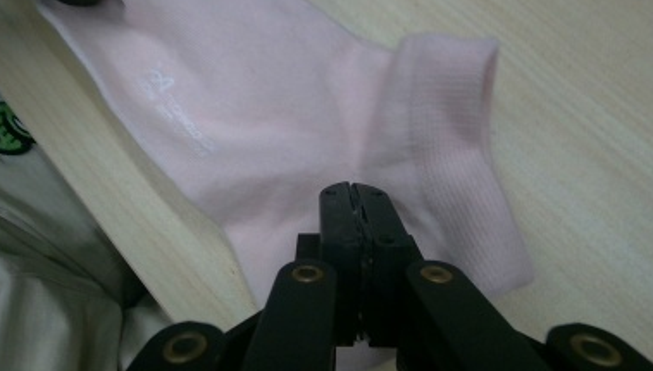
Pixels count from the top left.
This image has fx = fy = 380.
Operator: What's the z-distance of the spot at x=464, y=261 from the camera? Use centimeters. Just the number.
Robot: 9.6
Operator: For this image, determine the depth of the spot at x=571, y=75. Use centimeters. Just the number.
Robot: 12.4
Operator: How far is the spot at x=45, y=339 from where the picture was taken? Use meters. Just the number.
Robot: 0.160
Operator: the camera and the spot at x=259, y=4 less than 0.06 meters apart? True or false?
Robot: false
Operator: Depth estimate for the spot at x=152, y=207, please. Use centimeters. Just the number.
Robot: 12.5
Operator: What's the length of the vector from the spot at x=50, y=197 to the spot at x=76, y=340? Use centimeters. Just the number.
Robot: 8.2
